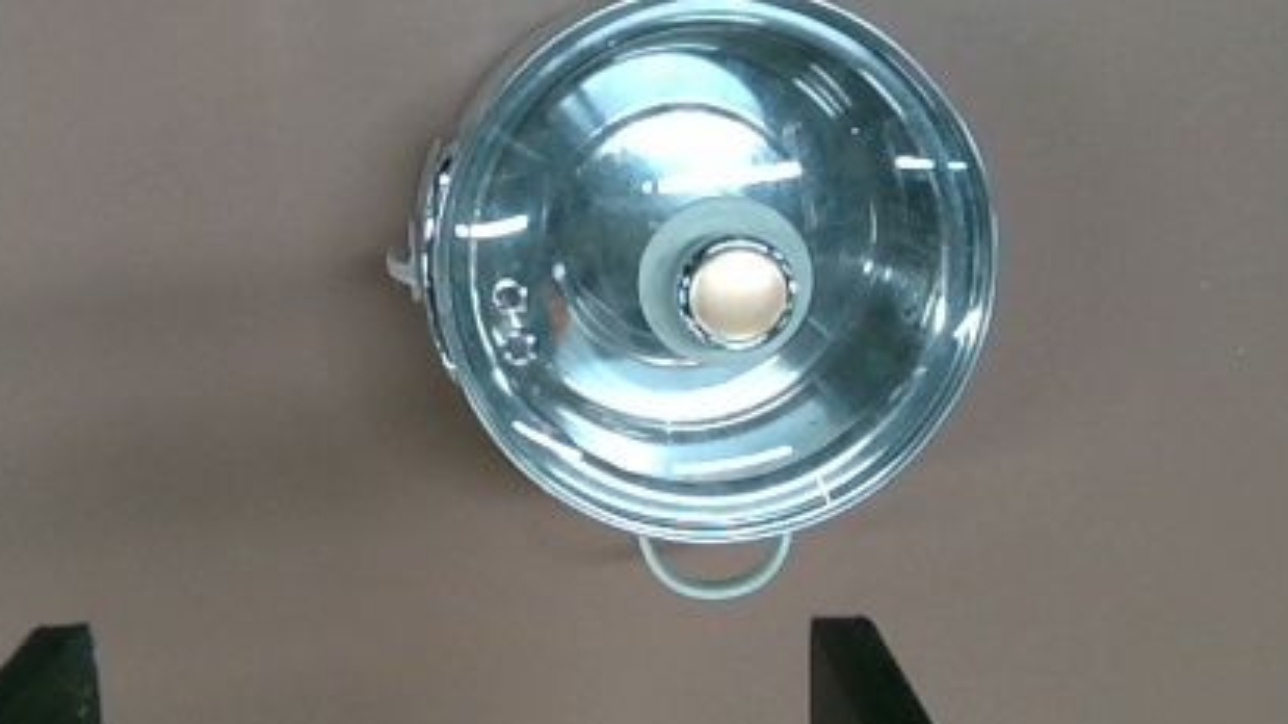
Quick check: width of the pot? Tell me briefly. -> The pot: about 0.245 metres.
